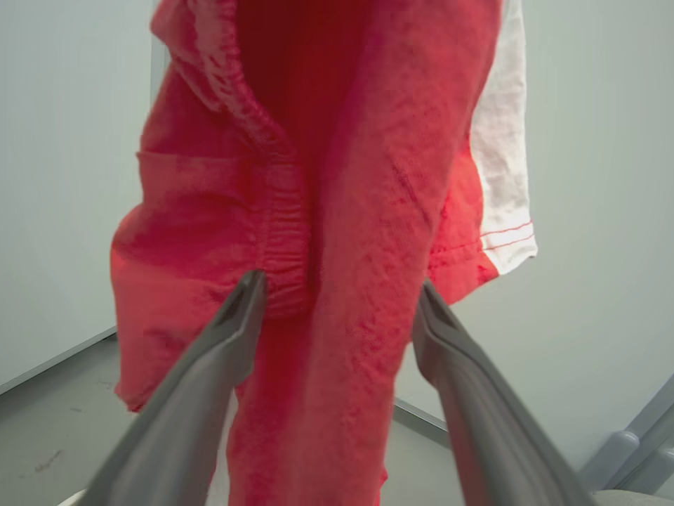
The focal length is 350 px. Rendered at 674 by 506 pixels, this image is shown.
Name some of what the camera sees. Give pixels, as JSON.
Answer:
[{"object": "cloth", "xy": [324, 211]}]

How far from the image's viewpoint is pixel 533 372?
1.958 ft

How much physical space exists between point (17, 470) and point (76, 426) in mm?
97

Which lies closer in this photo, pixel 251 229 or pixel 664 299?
pixel 251 229

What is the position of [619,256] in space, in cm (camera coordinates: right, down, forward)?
(40.8, 0.5, 50.0)

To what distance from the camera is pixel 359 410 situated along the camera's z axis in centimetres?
9.6

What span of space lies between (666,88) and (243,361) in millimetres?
593

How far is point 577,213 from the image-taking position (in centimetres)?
50.3

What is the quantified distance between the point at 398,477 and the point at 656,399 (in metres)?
0.45

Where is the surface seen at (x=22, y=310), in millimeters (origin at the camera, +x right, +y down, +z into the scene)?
(-487, 90, 496)

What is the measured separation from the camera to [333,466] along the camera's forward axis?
10.1cm

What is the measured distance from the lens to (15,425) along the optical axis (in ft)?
1.76

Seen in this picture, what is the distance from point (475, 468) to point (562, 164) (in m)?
0.54

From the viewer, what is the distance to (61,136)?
45.9cm

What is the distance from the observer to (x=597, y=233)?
50.3 centimetres

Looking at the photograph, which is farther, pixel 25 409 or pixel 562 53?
pixel 25 409

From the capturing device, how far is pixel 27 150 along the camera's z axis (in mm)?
427

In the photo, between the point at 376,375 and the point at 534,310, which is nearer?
the point at 376,375
